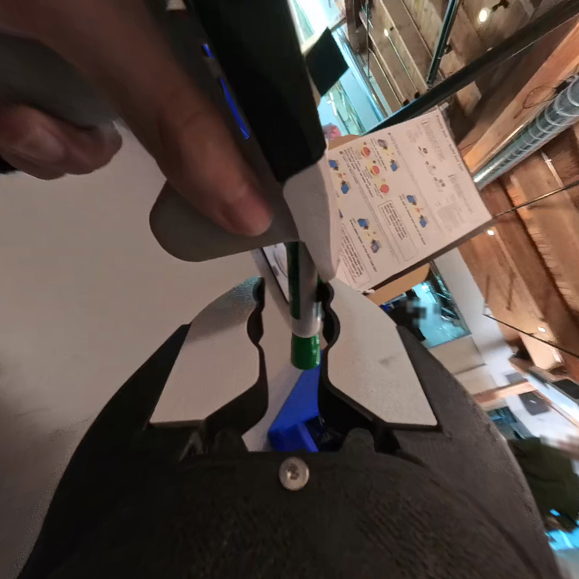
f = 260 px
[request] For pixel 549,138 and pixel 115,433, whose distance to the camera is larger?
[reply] pixel 549,138
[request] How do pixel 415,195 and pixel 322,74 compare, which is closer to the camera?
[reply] pixel 415,195
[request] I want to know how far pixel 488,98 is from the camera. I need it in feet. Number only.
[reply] 9.7
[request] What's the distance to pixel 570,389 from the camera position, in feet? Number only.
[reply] 13.3
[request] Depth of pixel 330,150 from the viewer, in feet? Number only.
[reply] 1.7
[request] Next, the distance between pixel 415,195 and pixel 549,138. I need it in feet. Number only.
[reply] 9.9
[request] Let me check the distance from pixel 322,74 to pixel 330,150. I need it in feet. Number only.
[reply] 5.5
